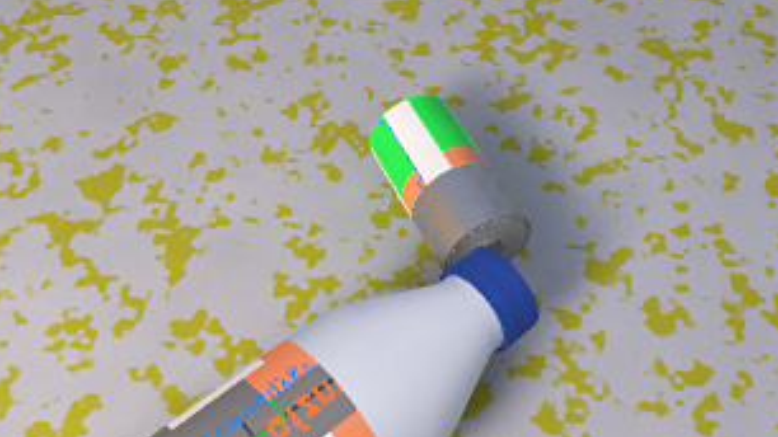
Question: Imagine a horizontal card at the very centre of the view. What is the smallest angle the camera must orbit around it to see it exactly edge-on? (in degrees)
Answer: 53

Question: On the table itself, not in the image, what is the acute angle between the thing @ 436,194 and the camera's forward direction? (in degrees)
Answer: 22

